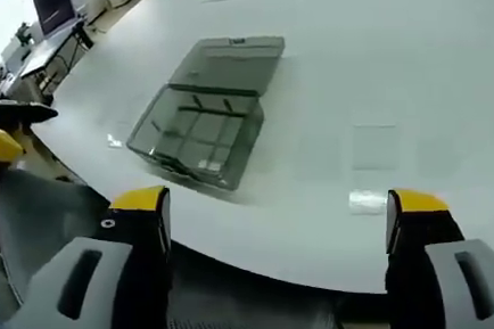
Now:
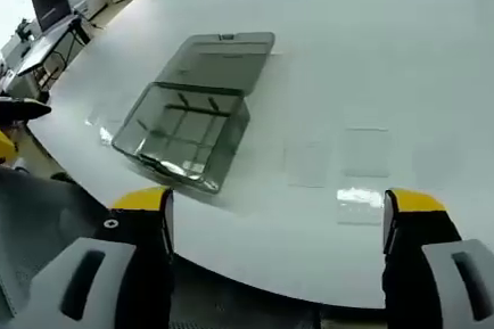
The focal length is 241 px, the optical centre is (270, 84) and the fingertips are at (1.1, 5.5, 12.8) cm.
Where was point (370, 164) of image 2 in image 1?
[378, 159]
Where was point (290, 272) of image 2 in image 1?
[307, 262]
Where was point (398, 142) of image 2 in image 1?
[403, 139]
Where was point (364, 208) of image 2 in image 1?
[376, 200]
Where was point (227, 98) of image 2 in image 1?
[242, 99]
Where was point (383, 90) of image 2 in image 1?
[387, 90]
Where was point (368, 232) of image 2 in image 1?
[380, 223]
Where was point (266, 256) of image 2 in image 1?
[284, 248]
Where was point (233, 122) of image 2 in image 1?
[250, 122]
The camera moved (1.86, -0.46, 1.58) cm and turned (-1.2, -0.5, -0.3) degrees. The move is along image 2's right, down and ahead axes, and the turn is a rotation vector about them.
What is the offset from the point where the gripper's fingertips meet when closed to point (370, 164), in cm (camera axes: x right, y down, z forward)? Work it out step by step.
Match in image 1: (378, 159)
Lens distortion: significant, but it mostly cancels in the depth
With the camera's turn undone = (378, 159) rotated by (1.2, 0.5, 0.3) degrees = (379, 154)
Disparity in y = 154 - 164 = -10 px
Pixels from centre = 154 - 84 = 70 px
Depth = (focal length · move down - pixels from centre · move ahead) / disparity = (241 · (-0.46) - 70 · 1.58) / (-10) = (-110.86 - 110.6) / (-10) = -221.46 / (-10) = 22.1 cm
Right of the camera ≈ 10.2 cm
Down from the camera ≈ 8.2 cm
From the fingertips = (right, down, depth) - fingertips = (10.2, 8.2, 22.1) - (1.1, 5.5, 12.8) = (9.1, 2.7, 9.3) cm
Between the fingers? no
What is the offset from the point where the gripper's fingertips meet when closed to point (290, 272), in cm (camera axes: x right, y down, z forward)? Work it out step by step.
Match in image 1: (307, 262)
Lens distortion: too large to triangulate
Estimated depth ≈ 16.7 cm
Right of the camera ≈ 1.8 cm
Down from the camera ≈ 16.9 cm
From the fingertips = (right, down, depth) - fingertips = (1.8, 16.9, 16.7) - (1.1, 5.5, 12.8) = (0.7, 11.4, 3.9) cm
Between the fingers? no
